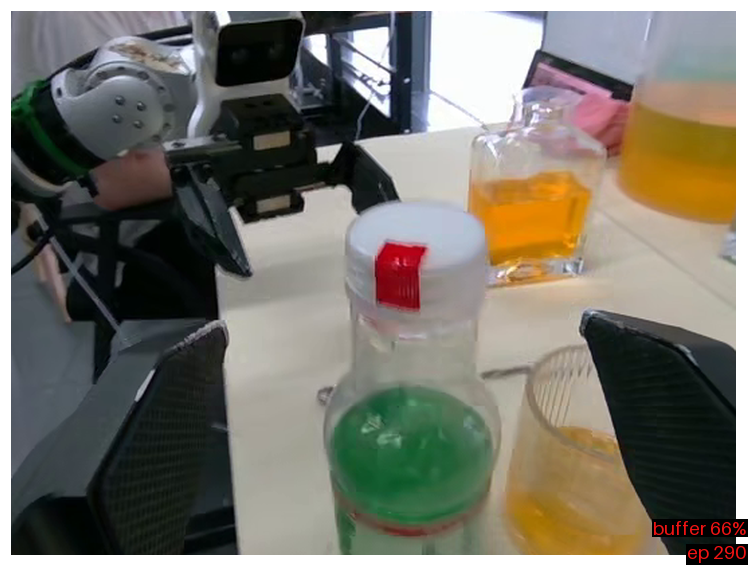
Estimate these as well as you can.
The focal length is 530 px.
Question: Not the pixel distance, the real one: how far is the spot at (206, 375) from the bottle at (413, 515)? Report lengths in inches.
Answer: 4.0

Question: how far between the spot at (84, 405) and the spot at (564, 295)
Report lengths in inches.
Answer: 16.7

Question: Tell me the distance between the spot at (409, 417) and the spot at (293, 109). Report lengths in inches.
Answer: 7.5

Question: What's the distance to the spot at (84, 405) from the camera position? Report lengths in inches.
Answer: 2.6

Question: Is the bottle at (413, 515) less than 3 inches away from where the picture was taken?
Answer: no

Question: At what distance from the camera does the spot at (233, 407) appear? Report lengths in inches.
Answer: 13.4

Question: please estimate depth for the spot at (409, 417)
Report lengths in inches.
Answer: 6.3

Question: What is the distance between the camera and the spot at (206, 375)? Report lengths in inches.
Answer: 3.6

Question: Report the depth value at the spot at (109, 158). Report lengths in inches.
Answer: 13.3

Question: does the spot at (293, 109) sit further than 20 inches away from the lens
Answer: no

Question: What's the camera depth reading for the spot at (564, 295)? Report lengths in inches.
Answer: 17.4

